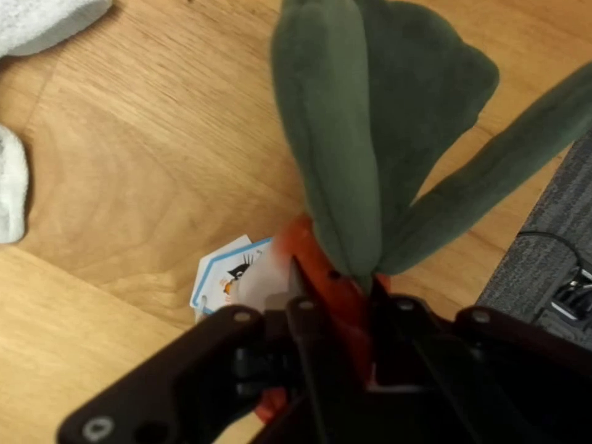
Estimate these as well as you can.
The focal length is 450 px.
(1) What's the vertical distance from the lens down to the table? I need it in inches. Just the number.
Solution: 8.4
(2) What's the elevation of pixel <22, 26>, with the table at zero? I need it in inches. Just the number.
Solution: 0.7
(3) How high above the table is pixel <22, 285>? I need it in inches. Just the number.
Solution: 0.0
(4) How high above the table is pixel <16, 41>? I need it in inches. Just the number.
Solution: 0.6
